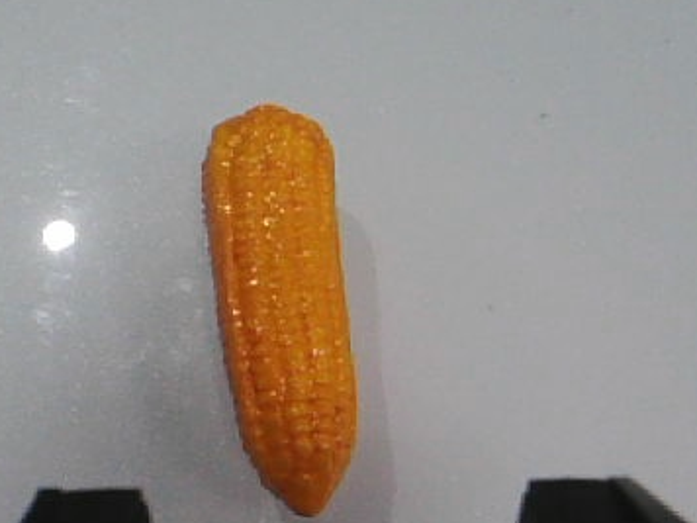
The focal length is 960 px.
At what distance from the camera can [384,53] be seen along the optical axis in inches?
15.25

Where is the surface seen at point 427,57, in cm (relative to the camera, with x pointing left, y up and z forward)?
(-3.1, 8.0, 38.7)

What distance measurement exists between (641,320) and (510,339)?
4.6cm

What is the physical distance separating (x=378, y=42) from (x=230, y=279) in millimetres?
139

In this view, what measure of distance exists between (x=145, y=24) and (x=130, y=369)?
0.487 feet

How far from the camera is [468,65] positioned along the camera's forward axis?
386 mm

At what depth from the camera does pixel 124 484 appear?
0.31 m

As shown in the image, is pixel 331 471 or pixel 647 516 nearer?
pixel 647 516

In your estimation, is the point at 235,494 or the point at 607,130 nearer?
the point at 235,494

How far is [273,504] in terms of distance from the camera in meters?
0.31

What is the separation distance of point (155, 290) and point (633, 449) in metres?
0.17

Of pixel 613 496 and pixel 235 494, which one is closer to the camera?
pixel 613 496

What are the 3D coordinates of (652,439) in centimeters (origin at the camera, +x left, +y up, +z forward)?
(-9.9, -5.8, 31.9)

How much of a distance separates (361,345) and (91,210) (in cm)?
11.2

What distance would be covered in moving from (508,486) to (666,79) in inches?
6.93

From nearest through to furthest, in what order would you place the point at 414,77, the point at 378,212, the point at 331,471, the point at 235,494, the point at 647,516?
the point at 647,516 → the point at 331,471 → the point at 235,494 → the point at 378,212 → the point at 414,77

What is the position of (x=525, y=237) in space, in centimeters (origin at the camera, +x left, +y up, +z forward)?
(-6.4, 0.8, 35.1)

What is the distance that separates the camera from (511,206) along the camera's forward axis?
0.36m

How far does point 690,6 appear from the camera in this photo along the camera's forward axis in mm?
400

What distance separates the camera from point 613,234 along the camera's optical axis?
353 millimetres

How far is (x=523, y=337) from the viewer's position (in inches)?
13.14

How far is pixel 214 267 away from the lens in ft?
1.02

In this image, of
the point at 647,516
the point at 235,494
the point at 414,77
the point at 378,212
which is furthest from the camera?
the point at 414,77
